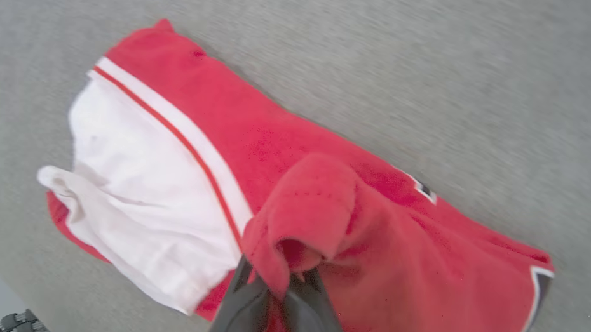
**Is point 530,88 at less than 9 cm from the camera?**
no

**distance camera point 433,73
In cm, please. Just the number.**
19.3

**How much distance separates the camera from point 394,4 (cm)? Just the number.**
21.0

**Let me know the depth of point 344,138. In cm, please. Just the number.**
19.0

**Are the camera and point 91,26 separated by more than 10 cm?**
yes

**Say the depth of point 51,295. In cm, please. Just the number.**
22.4

